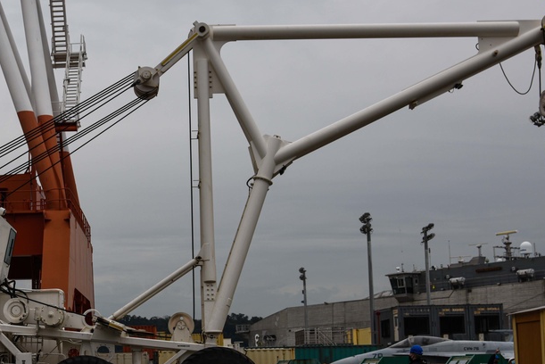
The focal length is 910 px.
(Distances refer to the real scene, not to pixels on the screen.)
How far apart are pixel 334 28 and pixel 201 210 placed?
16.7ft

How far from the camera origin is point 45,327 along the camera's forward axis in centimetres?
1852

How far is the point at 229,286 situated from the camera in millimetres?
19586

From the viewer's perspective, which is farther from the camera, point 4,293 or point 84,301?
point 84,301

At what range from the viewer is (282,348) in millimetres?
36402

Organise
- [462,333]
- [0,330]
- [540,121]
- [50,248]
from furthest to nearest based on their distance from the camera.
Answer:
[462,333] > [540,121] > [50,248] > [0,330]

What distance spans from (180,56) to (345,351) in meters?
21.8

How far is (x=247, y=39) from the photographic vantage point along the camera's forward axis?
2072cm

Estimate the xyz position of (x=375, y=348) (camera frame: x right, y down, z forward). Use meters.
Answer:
(4.49, 7.29, 39.98)

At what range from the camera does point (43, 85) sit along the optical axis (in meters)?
31.9

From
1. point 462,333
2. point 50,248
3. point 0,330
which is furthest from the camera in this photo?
point 462,333

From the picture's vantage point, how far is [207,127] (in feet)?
65.7

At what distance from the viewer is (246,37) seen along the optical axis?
20.6 m

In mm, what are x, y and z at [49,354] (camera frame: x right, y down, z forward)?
(-4727, 3659, 19101)

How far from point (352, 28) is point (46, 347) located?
9710mm

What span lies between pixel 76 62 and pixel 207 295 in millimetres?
22739

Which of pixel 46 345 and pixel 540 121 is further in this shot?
pixel 540 121

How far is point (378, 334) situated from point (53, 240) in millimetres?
43443

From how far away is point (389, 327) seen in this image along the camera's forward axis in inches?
3015

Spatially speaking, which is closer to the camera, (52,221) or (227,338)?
(227,338)

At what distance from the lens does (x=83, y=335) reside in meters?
18.6

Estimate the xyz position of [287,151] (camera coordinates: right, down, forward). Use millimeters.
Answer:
(333, -679, 20179)

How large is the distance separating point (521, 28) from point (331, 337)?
6137 centimetres
